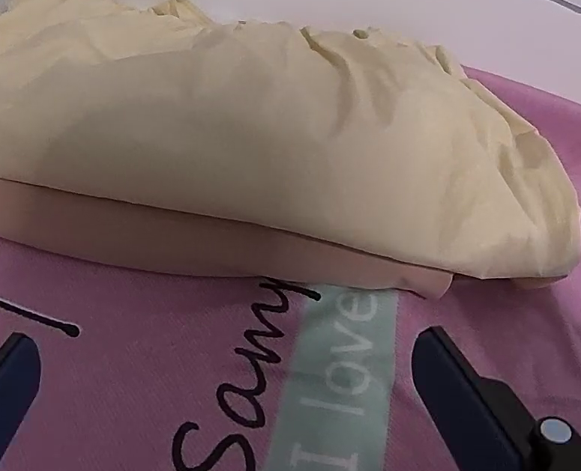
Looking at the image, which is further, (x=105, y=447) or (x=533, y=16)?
(x=533, y=16)

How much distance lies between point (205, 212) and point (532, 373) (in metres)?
0.195

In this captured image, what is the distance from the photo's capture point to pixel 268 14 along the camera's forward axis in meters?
0.408

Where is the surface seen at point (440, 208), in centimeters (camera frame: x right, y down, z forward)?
(7.9, -1.3, 23.0)

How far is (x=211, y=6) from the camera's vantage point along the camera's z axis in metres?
0.409

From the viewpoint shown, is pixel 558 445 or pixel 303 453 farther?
pixel 303 453

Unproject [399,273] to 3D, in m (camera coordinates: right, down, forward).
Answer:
(0.057, 0.020, 0.235)

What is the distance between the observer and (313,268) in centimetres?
23.2

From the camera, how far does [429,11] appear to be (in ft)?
1.244

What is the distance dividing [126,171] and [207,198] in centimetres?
4.3

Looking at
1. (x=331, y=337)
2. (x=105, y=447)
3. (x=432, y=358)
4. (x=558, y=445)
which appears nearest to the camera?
(x=558, y=445)

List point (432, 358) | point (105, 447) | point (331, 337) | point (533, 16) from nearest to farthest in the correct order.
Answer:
point (432, 358)
point (105, 447)
point (331, 337)
point (533, 16)

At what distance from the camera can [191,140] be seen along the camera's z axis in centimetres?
21.8

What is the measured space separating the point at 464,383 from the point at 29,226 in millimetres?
231

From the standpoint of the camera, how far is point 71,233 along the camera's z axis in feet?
0.745

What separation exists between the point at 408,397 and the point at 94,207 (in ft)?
0.612

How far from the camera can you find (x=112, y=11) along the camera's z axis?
14.15 inches

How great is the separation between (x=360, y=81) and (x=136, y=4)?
0.301 m

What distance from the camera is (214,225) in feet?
0.765

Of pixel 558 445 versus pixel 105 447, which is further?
pixel 105 447

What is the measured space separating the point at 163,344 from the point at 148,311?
21 mm

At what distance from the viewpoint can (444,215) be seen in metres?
0.230

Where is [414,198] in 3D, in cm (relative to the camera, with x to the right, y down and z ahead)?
(6.4, -1.8, 22.9)
